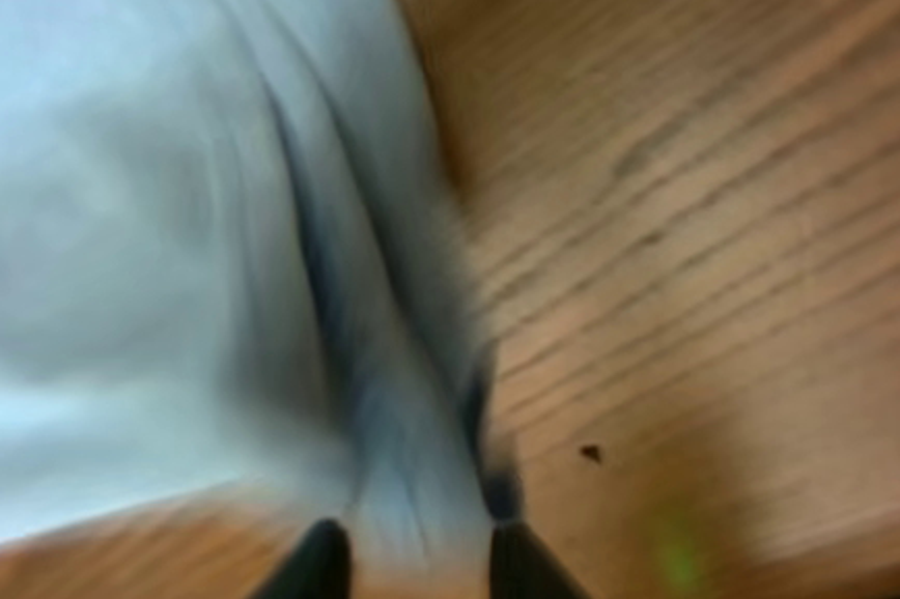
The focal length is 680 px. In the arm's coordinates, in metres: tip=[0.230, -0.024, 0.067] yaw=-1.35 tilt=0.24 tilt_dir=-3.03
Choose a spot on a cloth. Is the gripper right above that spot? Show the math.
Cloth: at (117, 311)
Going straight down, the gripper lands at: (427, 254)
Error right in the image ≈ -0.079 m
Error up in the image ≈ -0.020 m
Image right, in the arm's axes = (cos(yaw), sin(yaw)) = (cos(-1.35), sin(-1.35)) = (0.219, -0.976)
Image up, in the arm's axes = (-sin(yaw), cos(yaw)) = (0.976, 0.219)
Move = error right × image right + error up × image up = -0.079 × (0.219, -0.976) + (-0.020) × (0.976, 0.219) = (-0.037, 0.073) m
New position = tip + move = (0.230, -0.024) + (-0.037, 0.073) = (0.193, 0.049) m
Length of the move = √((-0.037)² + 0.073²) = 0.082 m
Lined up (within 0.02 m)? 0.082 ≥ 0.02, so no
